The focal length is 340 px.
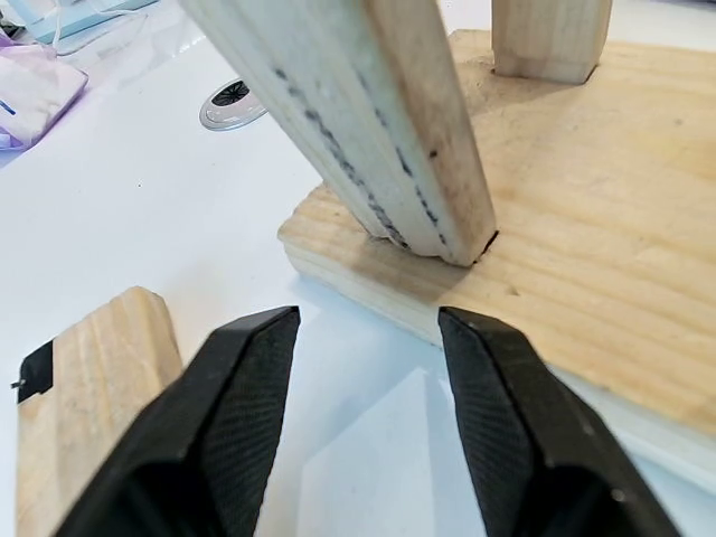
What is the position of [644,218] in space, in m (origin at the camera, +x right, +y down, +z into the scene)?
(0.084, -0.022, 0.101)

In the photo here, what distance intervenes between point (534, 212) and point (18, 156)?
413mm

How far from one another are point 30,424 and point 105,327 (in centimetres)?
4.3

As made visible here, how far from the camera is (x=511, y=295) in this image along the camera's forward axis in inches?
3.93

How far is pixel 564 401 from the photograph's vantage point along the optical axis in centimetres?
5.7

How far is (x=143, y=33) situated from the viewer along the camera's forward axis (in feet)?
1.24

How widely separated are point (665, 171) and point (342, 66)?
4.32 inches

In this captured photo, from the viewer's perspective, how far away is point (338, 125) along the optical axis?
0.08 m

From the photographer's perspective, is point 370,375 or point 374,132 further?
point 370,375

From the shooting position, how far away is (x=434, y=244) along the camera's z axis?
0.348ft

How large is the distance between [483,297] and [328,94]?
6.9 centimetres

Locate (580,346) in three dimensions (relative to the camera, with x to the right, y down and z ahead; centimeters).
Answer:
(5.6, 1.4, 8.8)

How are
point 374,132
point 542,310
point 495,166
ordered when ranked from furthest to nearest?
point 495,166 → point 542,310 → point 374,132

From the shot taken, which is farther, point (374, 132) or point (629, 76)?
point (629, 76)

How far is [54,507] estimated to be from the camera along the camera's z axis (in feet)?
0.35

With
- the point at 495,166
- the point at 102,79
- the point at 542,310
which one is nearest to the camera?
the point at 542,310

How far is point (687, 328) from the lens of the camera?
83 mm

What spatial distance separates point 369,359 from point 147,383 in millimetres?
80

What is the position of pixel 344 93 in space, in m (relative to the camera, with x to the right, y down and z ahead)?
(-0.004, -0.040, 0.067)

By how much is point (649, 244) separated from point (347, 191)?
0.292ft

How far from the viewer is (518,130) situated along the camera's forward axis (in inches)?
5.26

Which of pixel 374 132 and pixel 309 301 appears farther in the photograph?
pixel 309 301

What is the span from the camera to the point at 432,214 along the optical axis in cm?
9.2
